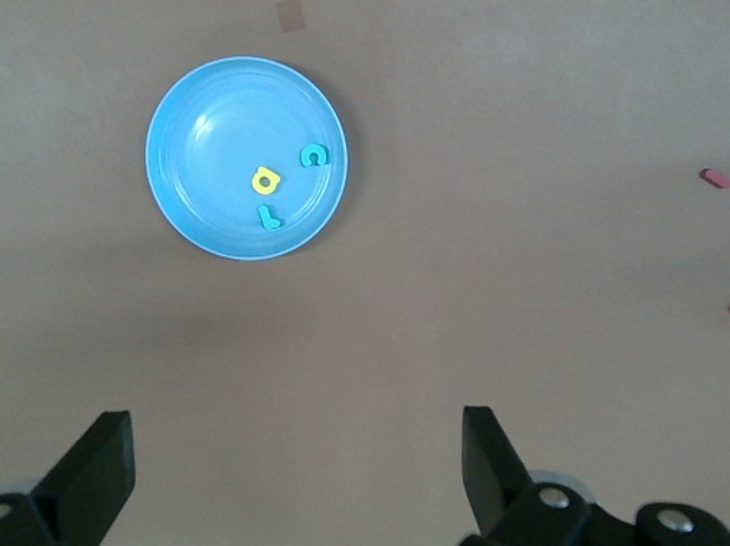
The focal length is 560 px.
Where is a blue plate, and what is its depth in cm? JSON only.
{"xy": [208, 160], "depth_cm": 56.3}
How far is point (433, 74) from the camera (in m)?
0.544
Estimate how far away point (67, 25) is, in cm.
55.2
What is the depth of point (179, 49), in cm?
55.2
